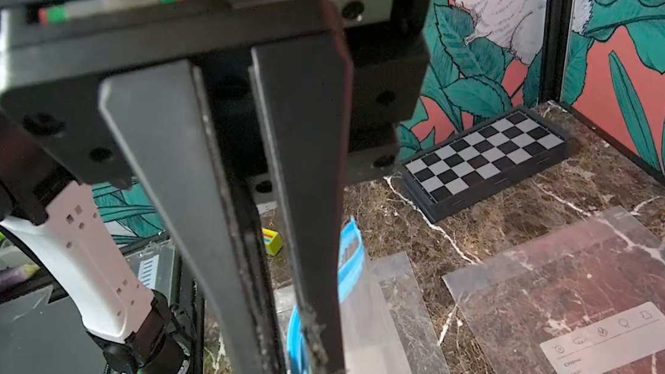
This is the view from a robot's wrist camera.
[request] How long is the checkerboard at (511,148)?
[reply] Roughly 250 millimetres
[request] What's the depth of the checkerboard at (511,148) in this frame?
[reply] Roughly 654 millimetres
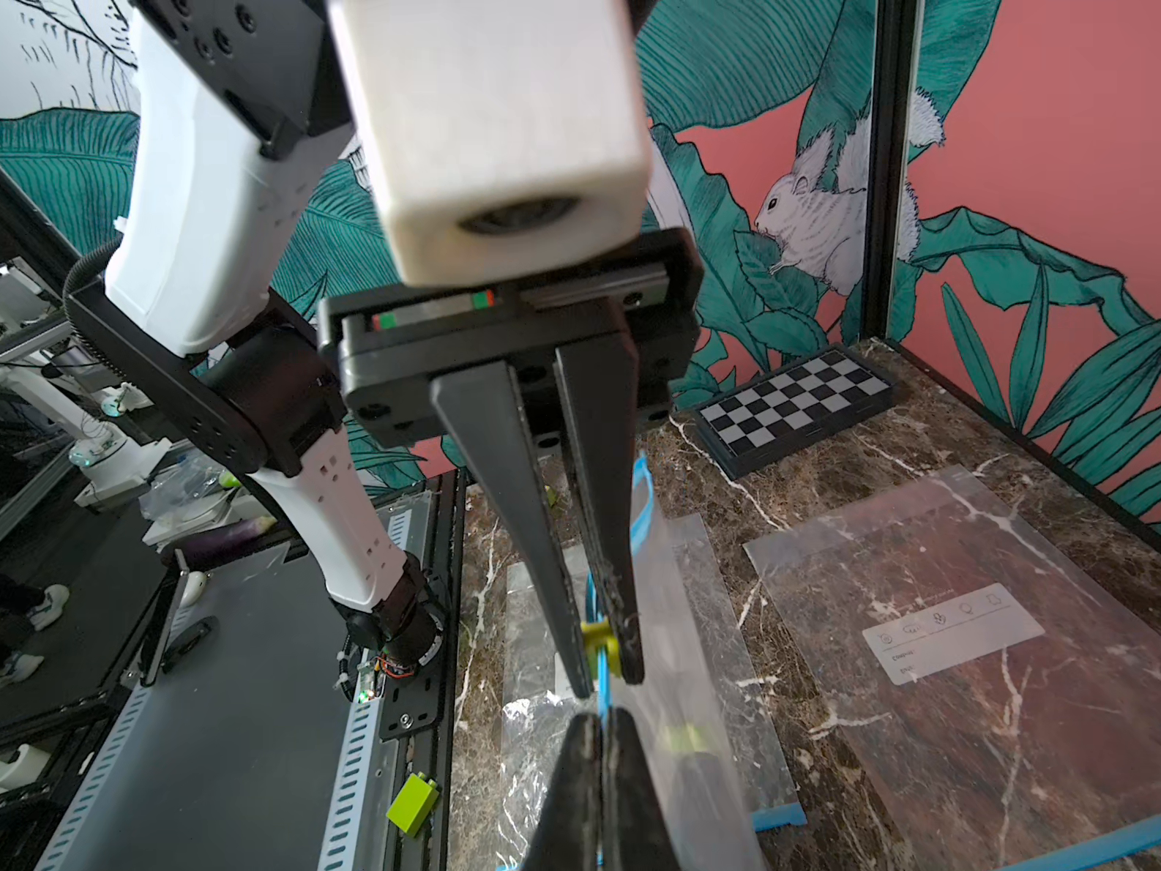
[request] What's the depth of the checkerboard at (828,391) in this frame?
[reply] Roughly 672 millimetres
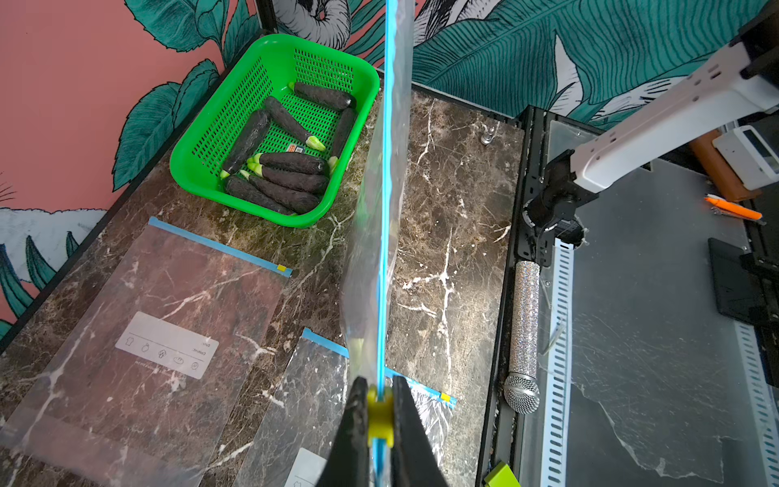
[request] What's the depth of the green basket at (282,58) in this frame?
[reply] Roughly 594 millimetres
